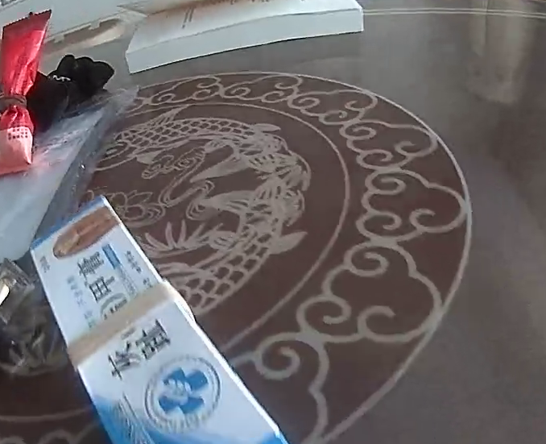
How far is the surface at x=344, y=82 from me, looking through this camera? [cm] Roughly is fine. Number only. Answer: 34
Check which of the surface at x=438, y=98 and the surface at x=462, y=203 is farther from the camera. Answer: surface at x=438, y=98
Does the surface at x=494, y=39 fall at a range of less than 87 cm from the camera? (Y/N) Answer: Y
